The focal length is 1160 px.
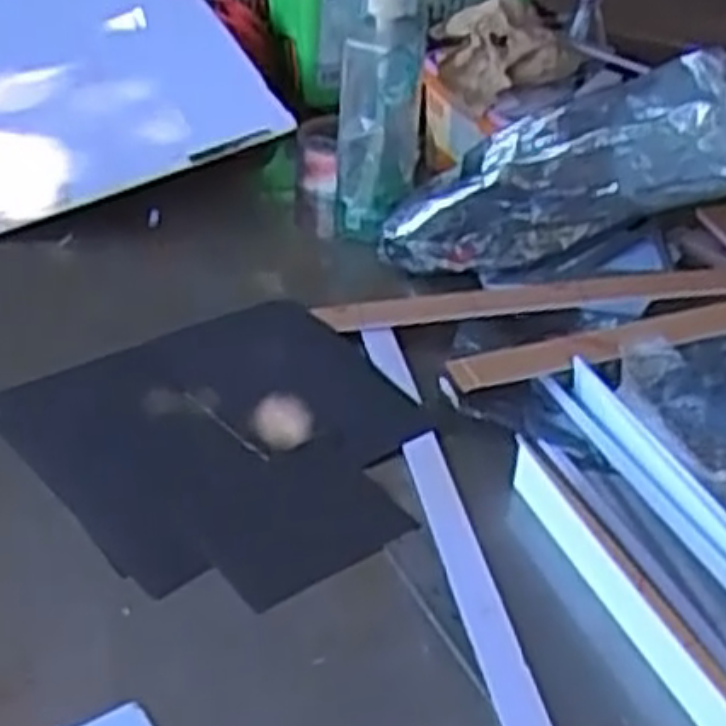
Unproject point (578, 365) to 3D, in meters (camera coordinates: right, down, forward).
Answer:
(0.178, 0.002, 0.959)

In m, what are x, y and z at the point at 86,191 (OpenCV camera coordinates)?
(-0.283, -0.176, 1.182)

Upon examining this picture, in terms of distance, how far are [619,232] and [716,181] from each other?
0.606 ft

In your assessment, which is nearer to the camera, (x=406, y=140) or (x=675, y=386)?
(x=675, y=386)

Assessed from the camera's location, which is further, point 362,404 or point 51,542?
point 362,404

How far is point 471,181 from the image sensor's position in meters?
1.09

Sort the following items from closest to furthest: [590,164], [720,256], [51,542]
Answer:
[51,542] < [590,164] < [720,256]

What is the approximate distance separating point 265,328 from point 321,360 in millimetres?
64

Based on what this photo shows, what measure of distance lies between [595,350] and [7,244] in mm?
588

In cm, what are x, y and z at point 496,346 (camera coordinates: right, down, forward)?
(11.6, -1.5, 100.9)

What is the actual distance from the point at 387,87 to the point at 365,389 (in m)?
0.31

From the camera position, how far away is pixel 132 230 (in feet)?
3.88

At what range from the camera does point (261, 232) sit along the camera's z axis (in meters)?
1.25

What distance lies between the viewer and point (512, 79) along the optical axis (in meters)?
1.18

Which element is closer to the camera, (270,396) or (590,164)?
(270,396)

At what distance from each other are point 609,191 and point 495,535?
0.36 m

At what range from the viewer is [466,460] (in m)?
0.91

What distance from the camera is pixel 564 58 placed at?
3.852ft

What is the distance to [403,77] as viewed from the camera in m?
1.08

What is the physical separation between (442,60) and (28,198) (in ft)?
1.51

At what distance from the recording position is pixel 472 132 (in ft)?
4.03

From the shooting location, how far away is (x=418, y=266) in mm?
1112

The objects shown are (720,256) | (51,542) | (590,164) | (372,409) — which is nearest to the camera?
(51,542)
